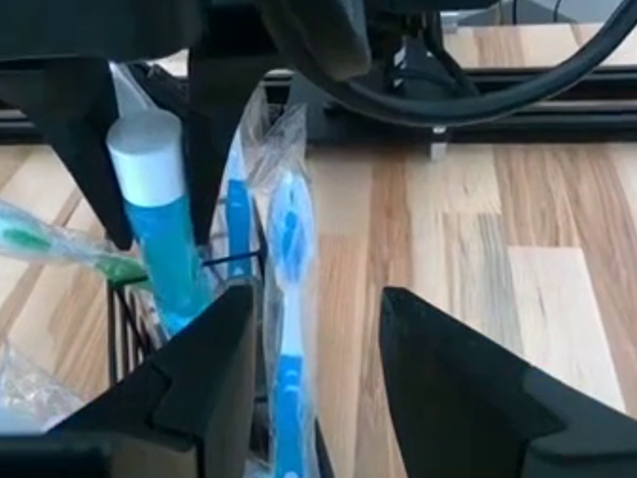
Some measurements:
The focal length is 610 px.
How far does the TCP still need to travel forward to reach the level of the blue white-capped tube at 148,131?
About 7.6 centimetres along the axis.
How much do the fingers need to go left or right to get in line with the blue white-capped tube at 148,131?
Approximately 4.2 centimetres to the left.
